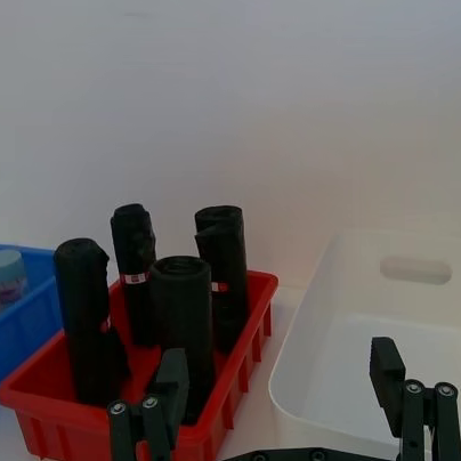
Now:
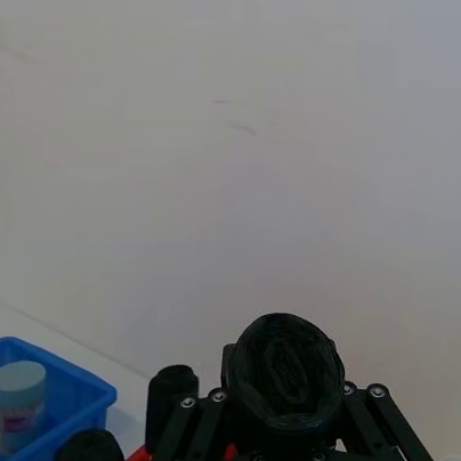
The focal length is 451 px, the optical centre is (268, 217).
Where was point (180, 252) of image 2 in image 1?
[110, 141]
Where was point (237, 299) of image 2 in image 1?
[168, 167]
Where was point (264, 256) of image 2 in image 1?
[180, 124]
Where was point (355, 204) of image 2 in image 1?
[242, 61]
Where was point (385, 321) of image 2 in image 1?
[284, 150]
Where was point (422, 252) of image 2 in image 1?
[300, 87]
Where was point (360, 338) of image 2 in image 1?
[269, 170]
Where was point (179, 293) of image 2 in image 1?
[118, 178]
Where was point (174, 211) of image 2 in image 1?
[95, 106]
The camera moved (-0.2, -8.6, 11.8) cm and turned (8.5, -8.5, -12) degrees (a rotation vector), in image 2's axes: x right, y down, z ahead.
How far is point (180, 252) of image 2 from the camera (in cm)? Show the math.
Match in image 1: (110, 141)
Lens distortion: small
Corrected for the turn = (110, 141) rotated by (-8.5, 8.5, 12) degrees = (195, 187)
Parallax in y = 187 − 252 = -65 px
Pixels from centre = 187 − 217 = -30 px
Depth = (focal length × move down − pixels from centre × move ahead) / parallax = (451 × (-8.6) − (-30) × 11.8) / (-65) = (-3878.6 − (-354)) / (-65) = -3524.6 / (-65) = 54.2 cm
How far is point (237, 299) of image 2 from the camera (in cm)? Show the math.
Match in image 1: (168, 167)
Lens distortion: small
Corrected for the turn = (168, 167) rotated by (-8.5, 8.5, 12) degrees = (242, 222)
Parallax in y = 222 − 299 = -77 px
Pixels from centre = 222 − 217 = 5 px
Depth = (focal length × move down − pixels from centre × move ahead) / parallax = (451 × (-8.6) − 5 × 11.8) / (-77) = (-3878.6 − 59) / (-77) = -3937.6 / (-77) = 51.1 cm
